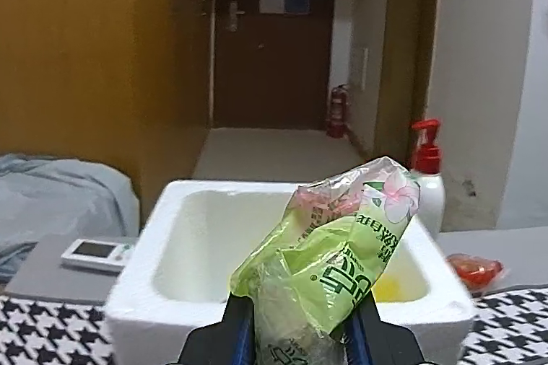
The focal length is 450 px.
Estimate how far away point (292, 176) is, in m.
2.966
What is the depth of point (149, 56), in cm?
150.4
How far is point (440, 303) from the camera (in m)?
0.207
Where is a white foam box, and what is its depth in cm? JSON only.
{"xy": [205, 228], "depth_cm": 33.8}
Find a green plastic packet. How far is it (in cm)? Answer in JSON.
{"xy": [341, 228], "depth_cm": 11.3}
